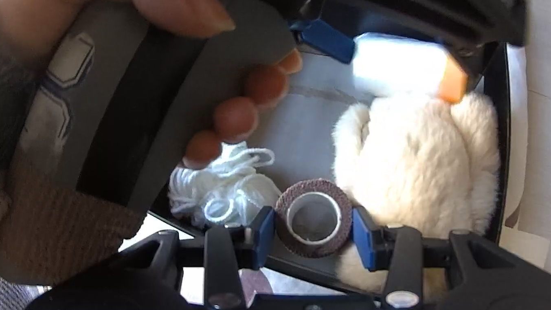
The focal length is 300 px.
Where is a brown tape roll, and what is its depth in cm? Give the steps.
Position in the image: (312, 211)
Endpoints: (313, 179), (313, 257)
Span in the image = 257 - 179 = 78 px
True span ~ 3.7 cm
Distance = focal length * true span / span in the image = 300 * 3.7 / 78 = 14.2 cm
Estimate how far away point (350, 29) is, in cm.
22.0
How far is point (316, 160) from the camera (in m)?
0.219
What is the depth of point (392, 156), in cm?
15.1
